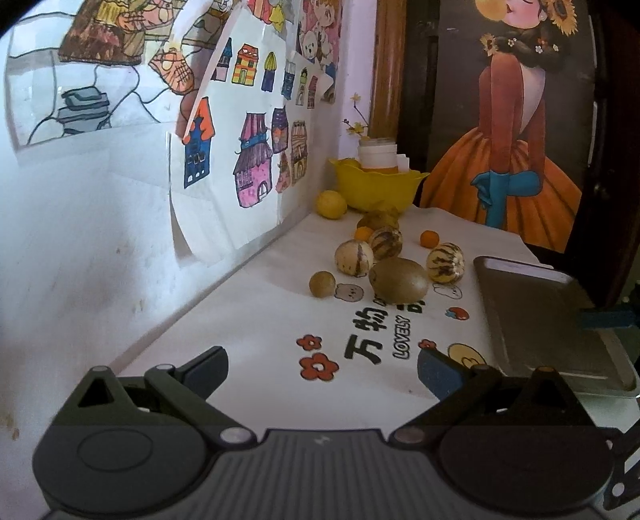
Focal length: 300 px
* **the lemon at (x=331, y=204) width across:** 63 mm
* **the small brown fruit at (x=322, y=284)_width:** 29 mm
* **estimated depth of the small brown fruit at (x=322, y=284):** 312 mm
* **far object the yellow bowl at (x=376, y=187) vs the kiwi at (x=397, y=279):** the yellow bowl
* **more remote of the printed mat at (x=279, y=315) and the lemon at (x=331, y=204):** the lemon
* **Euclidean distance the yellow bowl at (x=376, y=187) to the small brown fruit at (x=322, y=284):** 325 mm
